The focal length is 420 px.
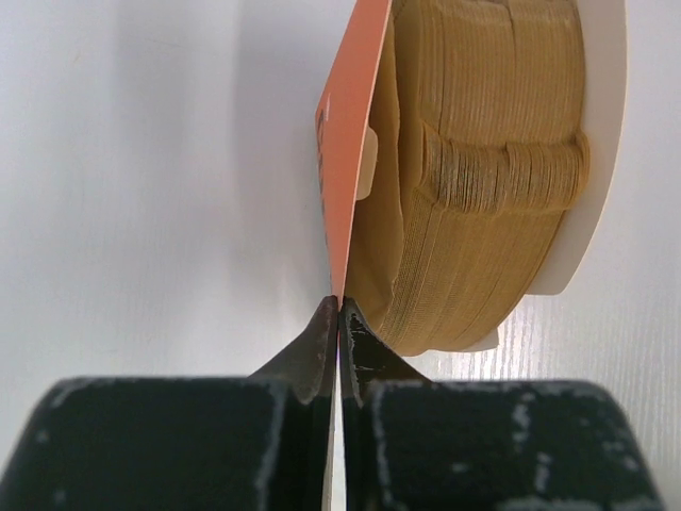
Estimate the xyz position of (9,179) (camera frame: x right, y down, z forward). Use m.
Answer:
(-0.175, -0.041, 0.215)

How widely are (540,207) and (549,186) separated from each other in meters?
0.01

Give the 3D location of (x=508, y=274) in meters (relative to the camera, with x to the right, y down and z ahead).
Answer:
(0.089, 0.008, 0.225)

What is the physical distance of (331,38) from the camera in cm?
21.8

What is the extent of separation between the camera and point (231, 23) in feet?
0.71

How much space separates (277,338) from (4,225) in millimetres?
154

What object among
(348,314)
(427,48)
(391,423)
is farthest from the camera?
(427,48)

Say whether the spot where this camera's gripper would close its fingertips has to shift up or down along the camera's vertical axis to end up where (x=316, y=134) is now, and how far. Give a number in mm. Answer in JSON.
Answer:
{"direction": "up", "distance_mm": 83}

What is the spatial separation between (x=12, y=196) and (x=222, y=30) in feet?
0.46

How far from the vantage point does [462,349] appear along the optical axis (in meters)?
0.22

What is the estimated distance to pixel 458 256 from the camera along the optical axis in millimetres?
217

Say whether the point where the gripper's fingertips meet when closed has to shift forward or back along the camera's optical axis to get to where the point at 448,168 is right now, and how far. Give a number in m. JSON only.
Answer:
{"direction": "forward", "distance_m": 0.058}

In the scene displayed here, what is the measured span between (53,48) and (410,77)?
0.18 m

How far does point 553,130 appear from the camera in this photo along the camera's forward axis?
224 mm

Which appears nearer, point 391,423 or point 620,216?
point 391,423

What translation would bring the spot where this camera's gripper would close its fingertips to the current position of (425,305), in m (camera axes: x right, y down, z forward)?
(0.044, 0.006, 0.066)

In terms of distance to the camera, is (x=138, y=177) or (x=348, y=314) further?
(x=138, y=177)

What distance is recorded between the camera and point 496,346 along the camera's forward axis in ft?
0.73

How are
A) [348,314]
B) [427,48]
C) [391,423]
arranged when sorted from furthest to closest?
[427,48] > [348,314] > [391,423]

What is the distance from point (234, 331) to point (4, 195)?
0.14 m

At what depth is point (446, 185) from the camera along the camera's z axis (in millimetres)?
207

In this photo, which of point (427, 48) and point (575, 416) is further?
point (427, 48)

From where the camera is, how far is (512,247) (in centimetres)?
22.3

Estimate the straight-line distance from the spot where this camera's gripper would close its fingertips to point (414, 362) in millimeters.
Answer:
95

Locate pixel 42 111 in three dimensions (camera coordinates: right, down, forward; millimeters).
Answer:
(-157, -77, 215)

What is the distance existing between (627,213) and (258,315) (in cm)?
20.7

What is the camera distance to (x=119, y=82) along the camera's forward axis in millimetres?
216
